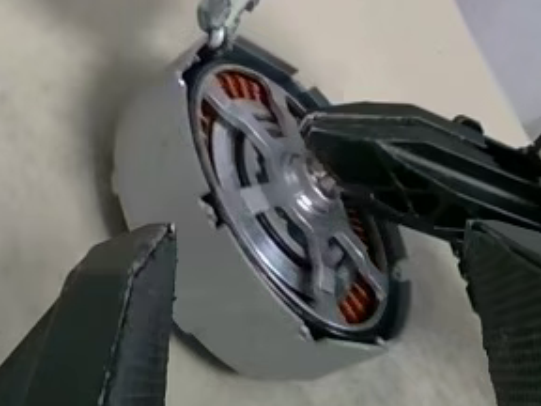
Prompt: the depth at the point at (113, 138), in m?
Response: 0.190

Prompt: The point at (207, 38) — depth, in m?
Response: 0.190

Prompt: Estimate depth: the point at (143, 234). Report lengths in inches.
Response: 4.5

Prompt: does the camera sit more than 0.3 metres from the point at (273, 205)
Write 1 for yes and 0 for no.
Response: 0

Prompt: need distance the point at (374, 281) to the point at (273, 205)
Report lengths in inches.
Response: 1.5

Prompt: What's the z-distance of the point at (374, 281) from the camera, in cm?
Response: 19.7

